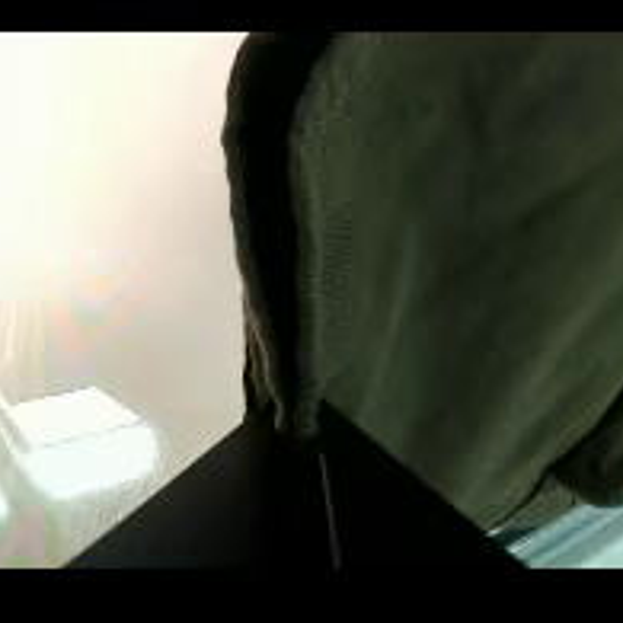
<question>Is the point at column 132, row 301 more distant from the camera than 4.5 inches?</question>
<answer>yes</answer>
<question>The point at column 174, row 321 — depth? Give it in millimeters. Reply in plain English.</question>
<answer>The z-distance from the camera to the point at column 174, row 321 is 197 millimeters.</answer>
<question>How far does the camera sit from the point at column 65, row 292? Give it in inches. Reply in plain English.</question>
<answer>Measured from the camera, the point at column 65, row 292 is 6.8 inches away.</answer>
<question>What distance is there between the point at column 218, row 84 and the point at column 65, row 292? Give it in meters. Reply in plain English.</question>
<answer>distance from the point at column 218, row 84 to the point at column 65, row 292 is roughly 0.059 meters</answer>
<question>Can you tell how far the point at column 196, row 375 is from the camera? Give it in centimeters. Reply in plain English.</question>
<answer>The depth of the point at column 196, row 375 is 21.0 centimeters.</answer>
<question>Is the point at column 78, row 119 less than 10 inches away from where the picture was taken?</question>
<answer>yes</answer>
